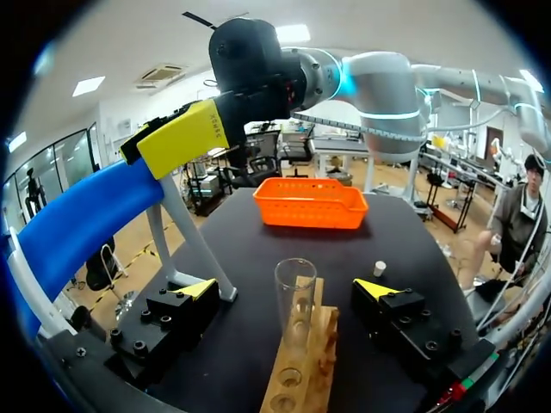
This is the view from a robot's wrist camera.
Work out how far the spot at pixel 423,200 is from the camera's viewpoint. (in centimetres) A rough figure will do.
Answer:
228 cm
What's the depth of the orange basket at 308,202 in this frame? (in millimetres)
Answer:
431 mm
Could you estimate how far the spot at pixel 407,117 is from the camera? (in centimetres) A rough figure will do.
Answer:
18 cm
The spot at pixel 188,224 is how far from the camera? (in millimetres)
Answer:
224 mm
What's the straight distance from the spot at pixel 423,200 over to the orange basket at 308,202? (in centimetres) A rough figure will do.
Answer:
284 cm
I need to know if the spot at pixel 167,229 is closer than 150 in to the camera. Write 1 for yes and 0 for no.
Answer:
1
